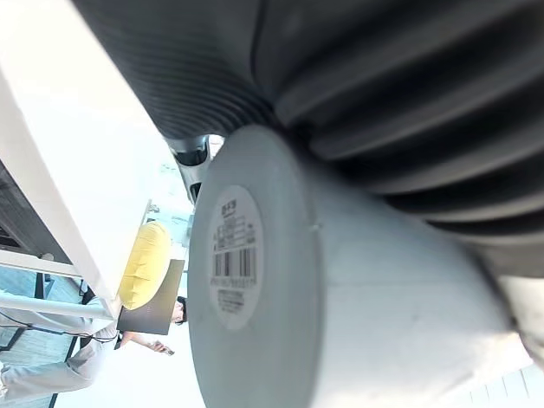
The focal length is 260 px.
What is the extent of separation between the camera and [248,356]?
0.070 m

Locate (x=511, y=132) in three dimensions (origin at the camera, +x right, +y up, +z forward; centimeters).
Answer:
(4.5, 1.3, 4.8)

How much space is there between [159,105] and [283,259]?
6.2cm

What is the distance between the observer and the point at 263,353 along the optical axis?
6.5 centimetres

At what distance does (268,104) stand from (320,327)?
0.185 feet

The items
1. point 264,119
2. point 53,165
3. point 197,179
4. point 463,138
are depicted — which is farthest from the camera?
point 53,165

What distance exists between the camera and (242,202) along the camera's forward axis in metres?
0.077

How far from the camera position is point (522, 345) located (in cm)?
7.2

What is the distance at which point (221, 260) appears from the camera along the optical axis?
0.279 ft

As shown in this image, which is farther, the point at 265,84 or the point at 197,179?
the point at 197,179

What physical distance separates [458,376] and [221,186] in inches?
3.31

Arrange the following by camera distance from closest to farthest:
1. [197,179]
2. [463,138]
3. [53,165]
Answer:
1. [463,138]
2. [197,179]
3. [53,165]

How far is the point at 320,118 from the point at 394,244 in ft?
0.115

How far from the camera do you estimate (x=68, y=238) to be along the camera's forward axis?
42.6cm

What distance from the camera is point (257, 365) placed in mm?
67

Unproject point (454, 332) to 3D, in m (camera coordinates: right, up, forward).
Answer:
(0.046, -0.033, 0.064)

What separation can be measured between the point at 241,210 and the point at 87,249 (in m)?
0.560

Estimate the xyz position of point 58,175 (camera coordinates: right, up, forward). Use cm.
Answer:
(-27.3, 3.6, 34.4)

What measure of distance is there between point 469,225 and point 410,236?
1.4 cm

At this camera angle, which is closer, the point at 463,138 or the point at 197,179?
the point at 463,138

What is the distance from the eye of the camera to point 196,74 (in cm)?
7.1

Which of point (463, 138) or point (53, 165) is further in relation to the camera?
point (53, 165)

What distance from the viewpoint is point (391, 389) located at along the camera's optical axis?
0.059 meters
